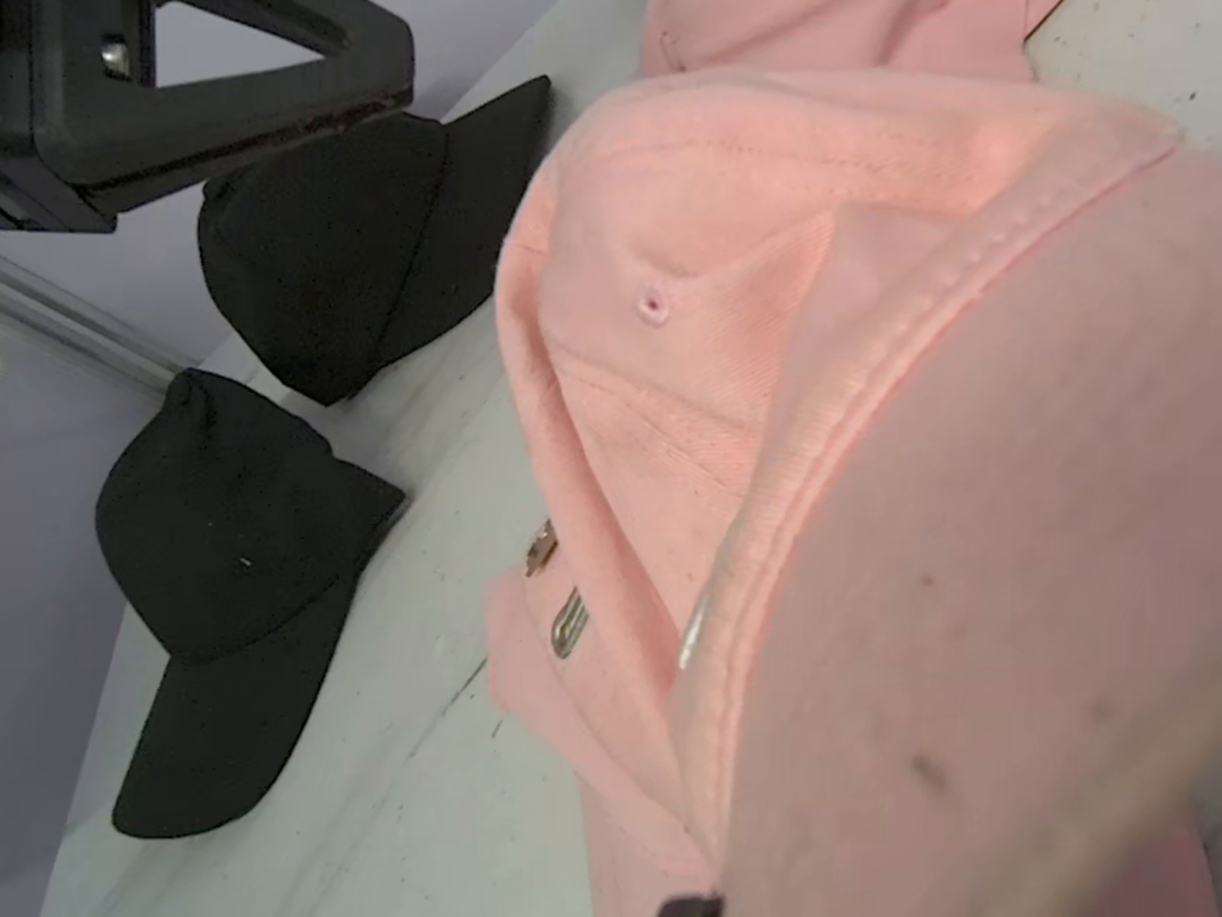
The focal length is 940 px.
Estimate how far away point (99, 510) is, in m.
0.459
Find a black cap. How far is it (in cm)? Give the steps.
Position in the image: (239, 528)
Opposite edges: (112, 816), (287, 413)
Apparent size = √((287 − 112)² + (816 − 413)²) = 439 px
True size ≈ 20.7 cm
Distance = focal length × true size / apparent size = 940 × 20.7 / 439 = 44.3 cm
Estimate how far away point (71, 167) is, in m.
0.201
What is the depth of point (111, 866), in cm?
49.1
